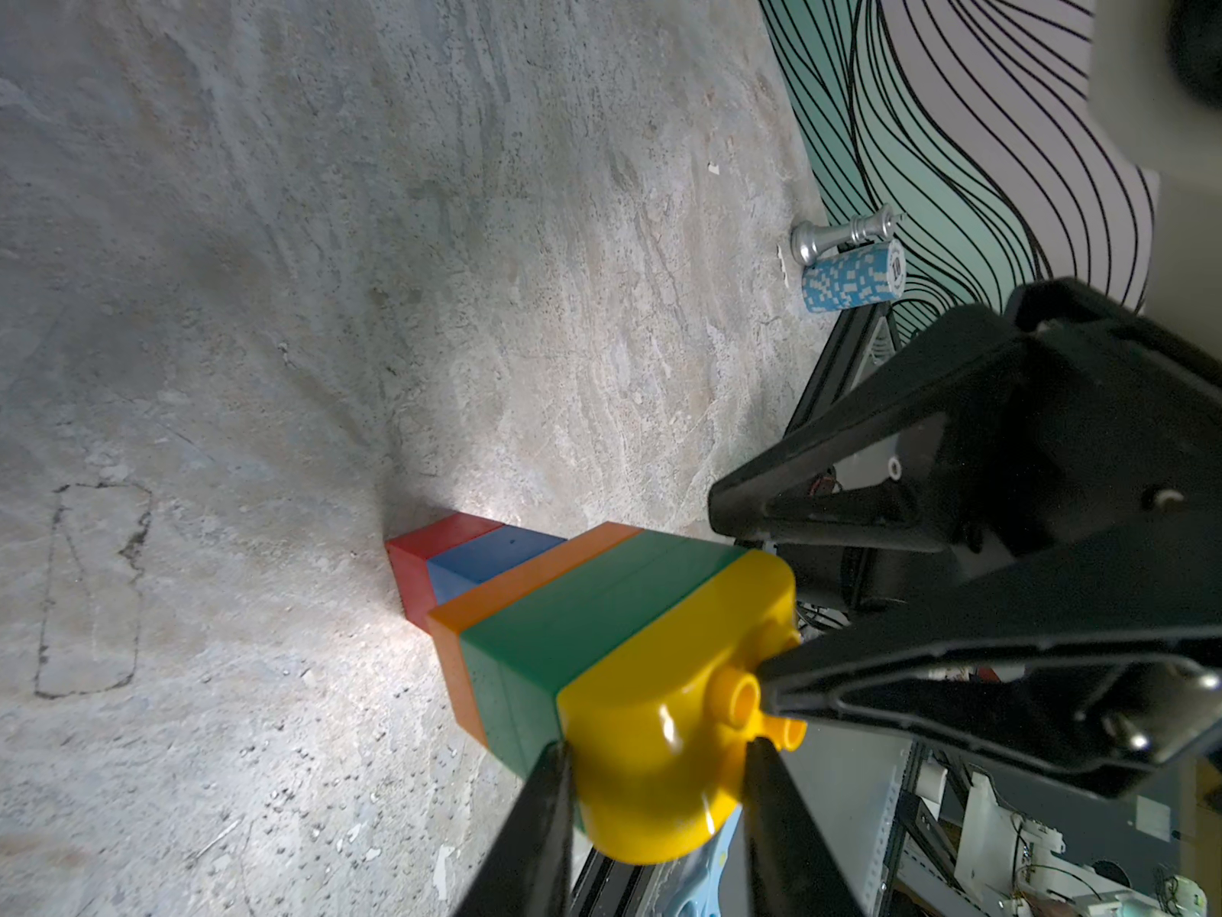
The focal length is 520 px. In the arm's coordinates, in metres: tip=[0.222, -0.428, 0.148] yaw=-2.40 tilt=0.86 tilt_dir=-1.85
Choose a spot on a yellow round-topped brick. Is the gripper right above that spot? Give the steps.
Yellow round-topped brick: pixel (662, 717)
Going straight down, the gripper lands at: (656, 760)
Offset right in the picture: about -0.004 m
Offset up in the picture: about 0.012 m
Picture right, in the arm's axes = (cos(yaw), sin(yaw)) = (cos(-2.40), sin(-2.40)) = (-0.737, -0.675)
Picture up, in the arm's axes = (-sin(yaw), cos(yaw)) = (0.675, -0.737)
Move = offset right * picture right + offset up * picture up = -0.004 * (-0.737, -0.675) + 0.012 * (0.675, -0.737) = (0.011, -0.006) m
Goal = tip + move = (0.222, -0.428) + (0.011, -0.006) = (0.233, -0.434) m
Distance to move = sqrt(0.011^2 + (-0.006)^2) = 0.013 m
Lined up (within 0.02 m)? 0.013 < 0.02, so yes
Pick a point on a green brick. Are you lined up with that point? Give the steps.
Green brick: pixel (525, 651)
Going straight down, the gripper lands at: (656, 760)
Offset right in the picture: about -0.011 m
Offset up in the picture: about 0.015 m
Picture right, in the arm's axes = (cos(yaw), sin(yaw)) = (cos(-2.40), sin(-2.40)) = (-0.737, -0.675)
Picture up, in the arm's axes = (-sin(yaw), cos(yaw)) = (0.675, -0.737)
Move = offset right * picture right + offset up * picture up = -0.011 * (-0.737, -0.675) + 0.015 * (0.675, -0.737) = (0.018, -0.004) m
Goal = tip + move = (0.222, -0.428) + (0.018, -0.004) = (0.240, -0.432) m
Distance to move = sqrt(0.018^2 + (-0.004)^2) = 0.018 m
Lined up (within 0.02 m)? 0.018 < 0.02, so yes
